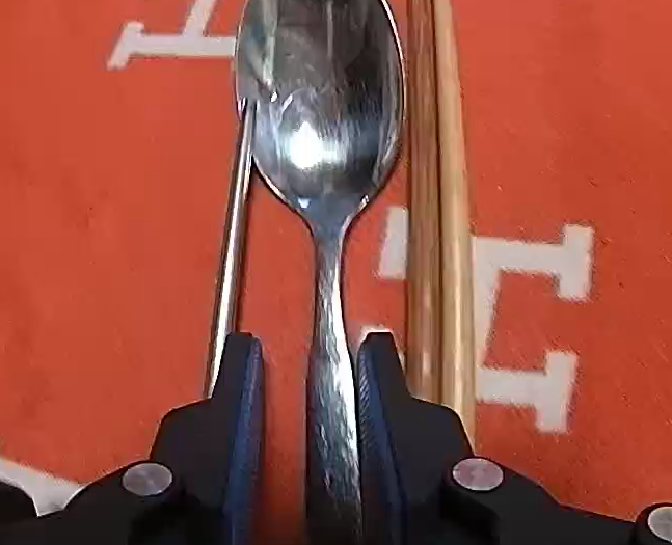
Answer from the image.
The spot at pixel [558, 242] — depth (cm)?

13.3

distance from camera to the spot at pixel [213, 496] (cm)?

8.1

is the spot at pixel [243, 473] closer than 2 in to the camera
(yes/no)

No

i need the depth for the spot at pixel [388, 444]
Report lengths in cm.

9.5

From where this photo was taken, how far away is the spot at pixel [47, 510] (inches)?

5.2

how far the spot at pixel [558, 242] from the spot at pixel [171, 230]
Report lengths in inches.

3.5

